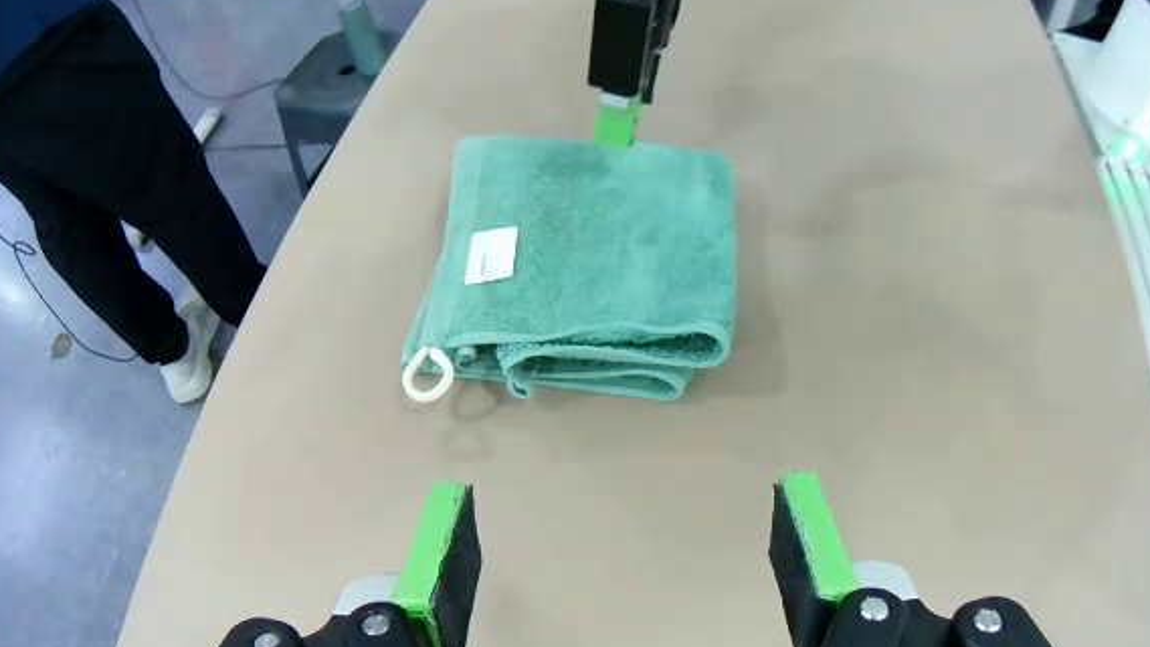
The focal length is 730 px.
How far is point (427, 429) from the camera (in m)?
0.394
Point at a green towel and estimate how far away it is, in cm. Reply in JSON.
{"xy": [615, 302], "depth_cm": 39.8}
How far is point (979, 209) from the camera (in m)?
0.471
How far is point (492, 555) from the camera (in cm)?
35.3
